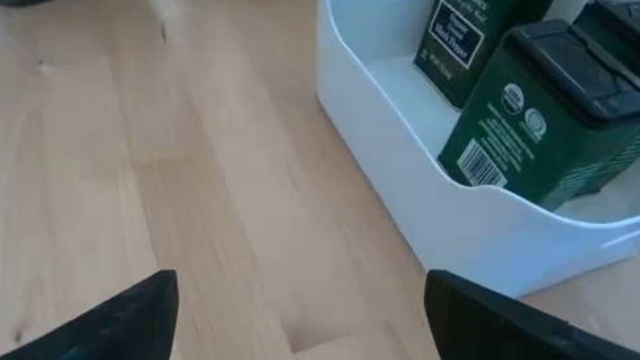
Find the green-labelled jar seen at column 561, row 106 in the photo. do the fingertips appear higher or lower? Lower
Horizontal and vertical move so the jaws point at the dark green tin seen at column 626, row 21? Right 144 mm, then up 72 mm
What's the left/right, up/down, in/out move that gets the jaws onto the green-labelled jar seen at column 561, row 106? Right 101 mm, then up 40 mm, then forward 70 mm
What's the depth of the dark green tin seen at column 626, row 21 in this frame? Approx. 183 mm
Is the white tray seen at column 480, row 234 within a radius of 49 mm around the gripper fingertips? No
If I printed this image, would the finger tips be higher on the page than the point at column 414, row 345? Yes
